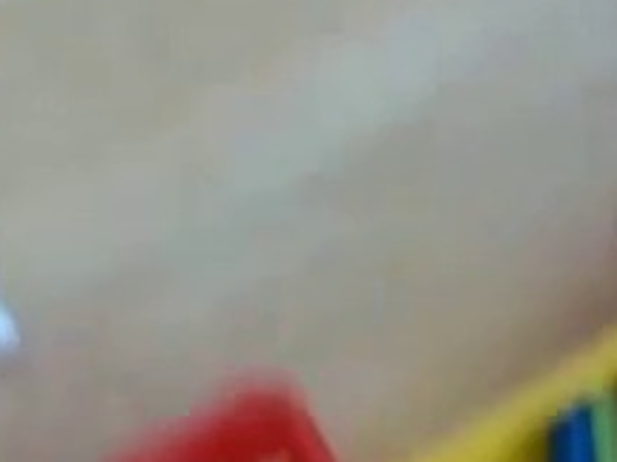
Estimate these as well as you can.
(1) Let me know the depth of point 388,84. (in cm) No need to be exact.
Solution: 27 cm
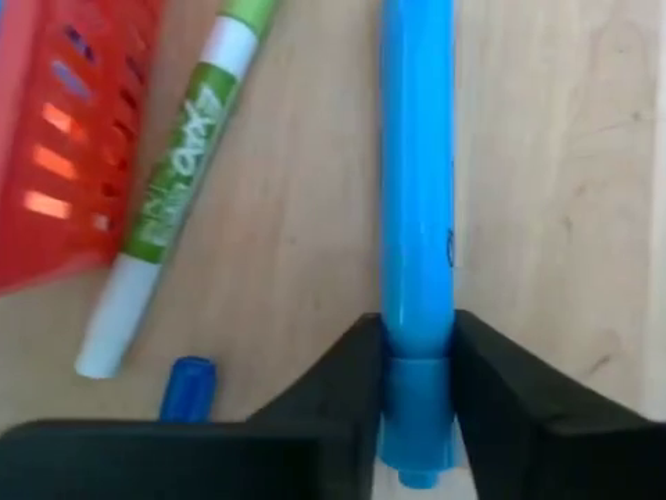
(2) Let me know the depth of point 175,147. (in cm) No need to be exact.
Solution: 10 cm
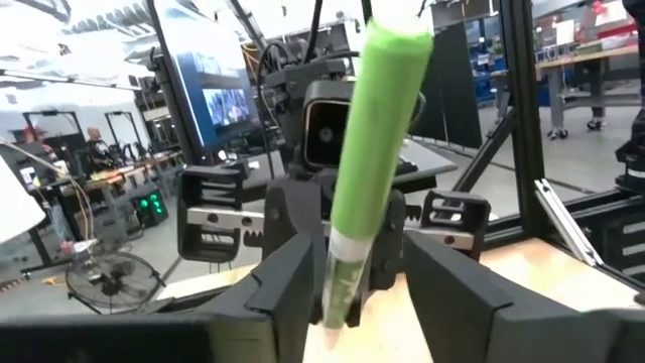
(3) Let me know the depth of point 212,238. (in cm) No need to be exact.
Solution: 20 cm
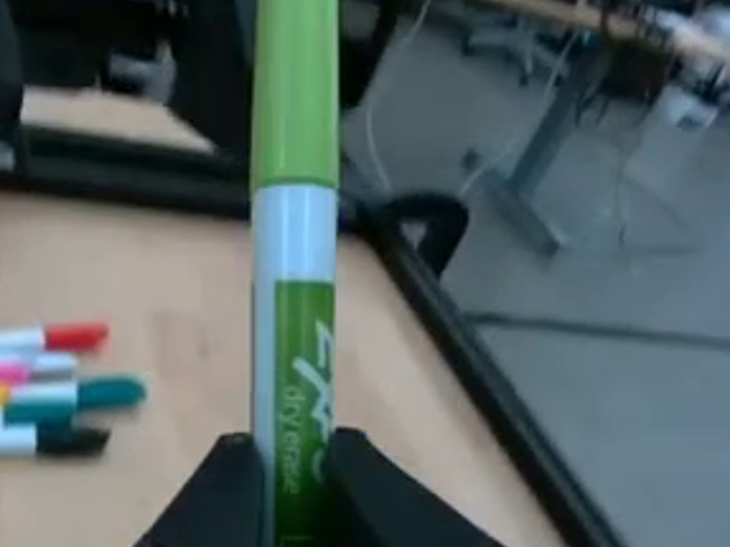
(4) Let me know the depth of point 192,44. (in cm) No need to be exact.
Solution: 19 cm
